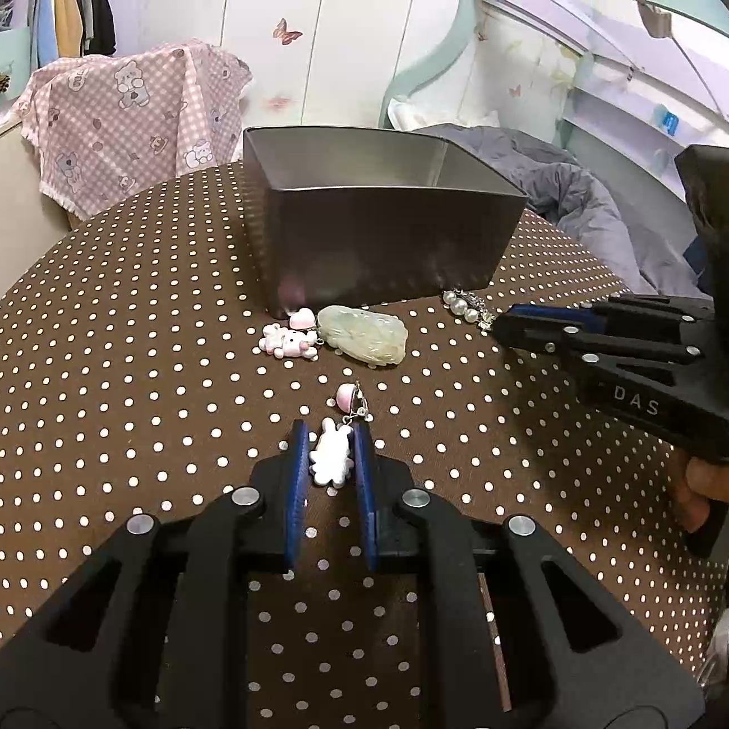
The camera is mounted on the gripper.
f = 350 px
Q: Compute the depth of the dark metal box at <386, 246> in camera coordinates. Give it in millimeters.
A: ~152 millimeters
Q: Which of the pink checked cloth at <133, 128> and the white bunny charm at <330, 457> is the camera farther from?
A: the pink checked cloth
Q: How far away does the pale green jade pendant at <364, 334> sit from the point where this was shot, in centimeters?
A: ~15.5 centimeters
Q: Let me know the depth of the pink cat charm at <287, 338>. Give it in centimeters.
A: ~14.9 centimeters
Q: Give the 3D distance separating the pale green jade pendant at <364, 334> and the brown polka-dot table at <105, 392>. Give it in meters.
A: ~0.118 meters
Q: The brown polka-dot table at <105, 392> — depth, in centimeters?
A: ~12.6 centimeters
